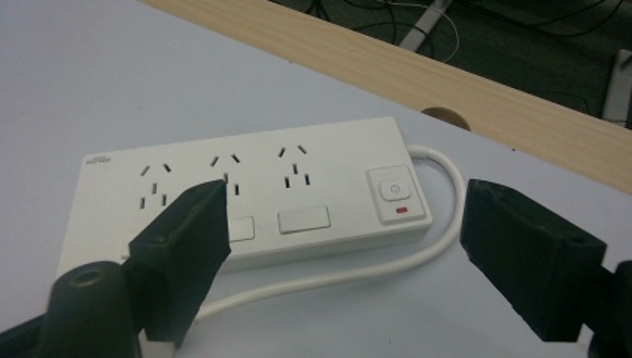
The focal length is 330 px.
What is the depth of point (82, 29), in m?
0.322
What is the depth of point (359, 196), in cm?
20.0
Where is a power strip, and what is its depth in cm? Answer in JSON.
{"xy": [325, 194], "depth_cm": 20.0}
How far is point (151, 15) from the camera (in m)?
0.336
